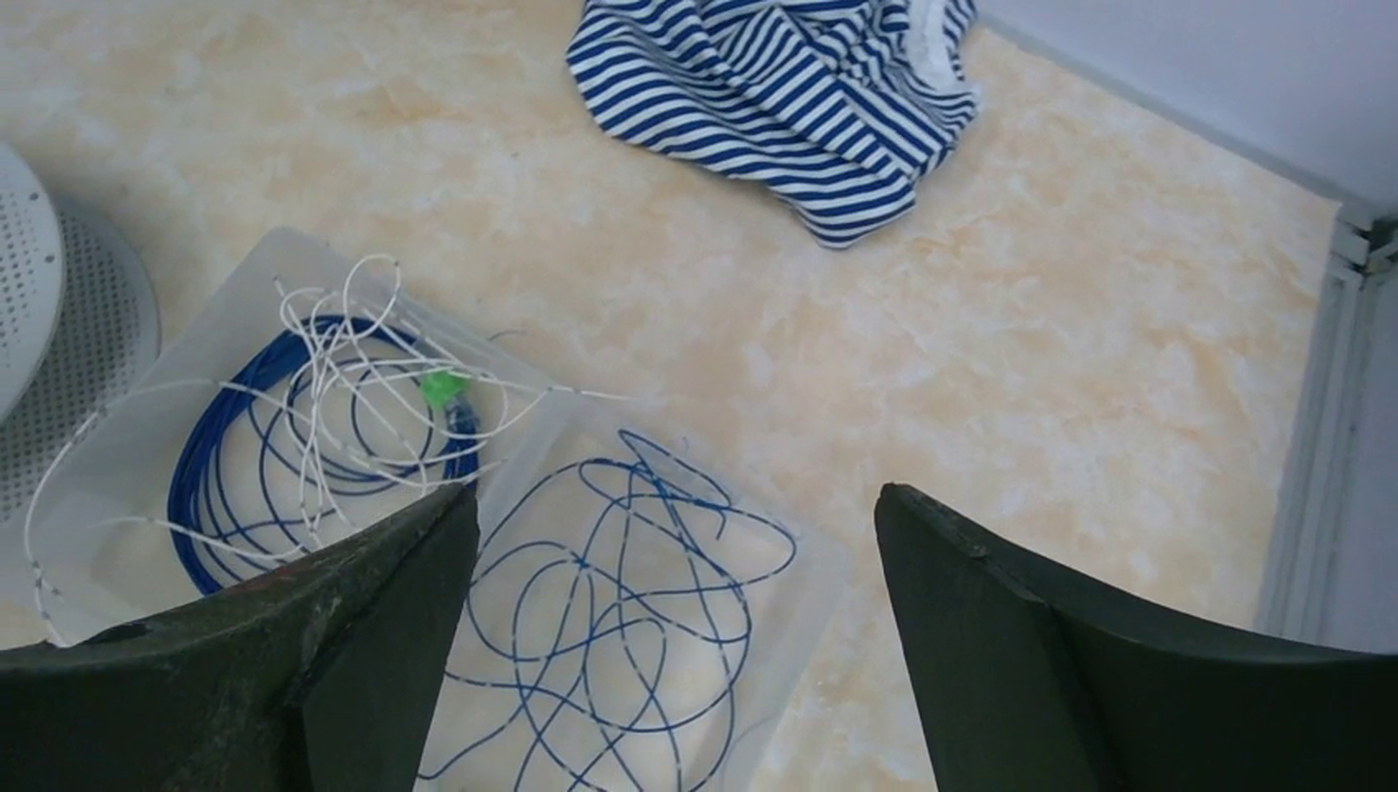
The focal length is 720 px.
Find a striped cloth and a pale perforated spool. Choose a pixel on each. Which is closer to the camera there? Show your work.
Striped cloth: pixel (808, 94), depth ≈ 37.4 cm
Pale perforated spool: pixel (104, 350), depth ≈ 33.6 cm
Comparison: 33.6 < 37.4
Answer: pale perforated spool
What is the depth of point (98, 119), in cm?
37.1
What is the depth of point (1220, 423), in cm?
40.4
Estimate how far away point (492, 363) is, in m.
0.355
